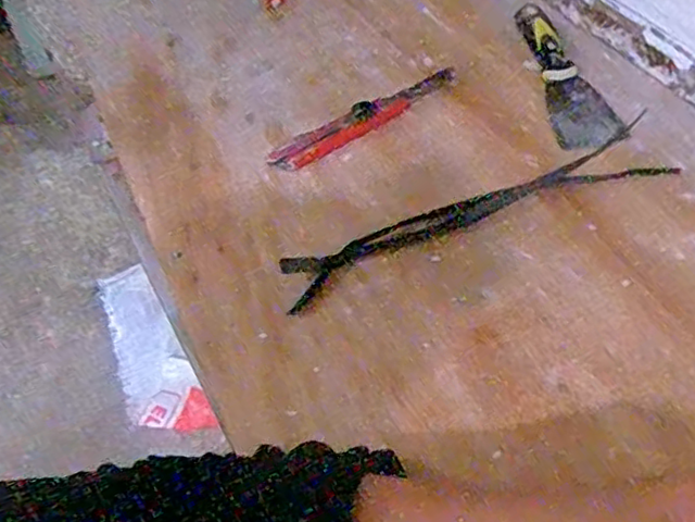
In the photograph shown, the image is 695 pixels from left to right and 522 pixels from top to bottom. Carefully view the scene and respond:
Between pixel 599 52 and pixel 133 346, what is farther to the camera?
pixel 133 346

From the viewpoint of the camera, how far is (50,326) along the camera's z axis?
151.9 centimetres

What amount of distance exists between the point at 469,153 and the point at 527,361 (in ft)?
0.643

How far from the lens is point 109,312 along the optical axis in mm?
1491

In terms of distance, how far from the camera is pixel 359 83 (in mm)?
635

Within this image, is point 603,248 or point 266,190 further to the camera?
point 266,190

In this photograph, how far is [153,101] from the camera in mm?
681

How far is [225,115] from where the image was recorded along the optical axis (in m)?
0.627

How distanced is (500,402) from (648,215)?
7.82 inches

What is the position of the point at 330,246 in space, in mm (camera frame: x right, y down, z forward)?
(-13, -11, 516)

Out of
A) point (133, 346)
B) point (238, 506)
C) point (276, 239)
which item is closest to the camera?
point (238, 506)

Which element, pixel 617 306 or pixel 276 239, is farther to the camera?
pixel 276 239

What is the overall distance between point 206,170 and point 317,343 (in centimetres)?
20.5

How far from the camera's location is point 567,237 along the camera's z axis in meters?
0.511

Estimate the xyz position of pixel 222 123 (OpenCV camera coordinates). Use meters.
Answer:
(-0.113, -0.124, 0.622)

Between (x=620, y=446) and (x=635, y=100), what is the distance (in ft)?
1.122

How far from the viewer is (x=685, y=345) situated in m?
0.448

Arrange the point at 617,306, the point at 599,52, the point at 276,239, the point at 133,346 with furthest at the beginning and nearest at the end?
the point at 133,346 > the point at 599,52 > the point at 276,239 > the point at 617,306

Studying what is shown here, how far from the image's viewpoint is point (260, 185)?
56.9cm

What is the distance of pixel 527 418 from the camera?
1.389ft

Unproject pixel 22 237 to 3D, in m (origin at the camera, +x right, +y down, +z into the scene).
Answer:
(-0.798, -0.057, 1.696)

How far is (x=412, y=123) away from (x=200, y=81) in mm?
215

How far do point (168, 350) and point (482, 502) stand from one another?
1119 mm
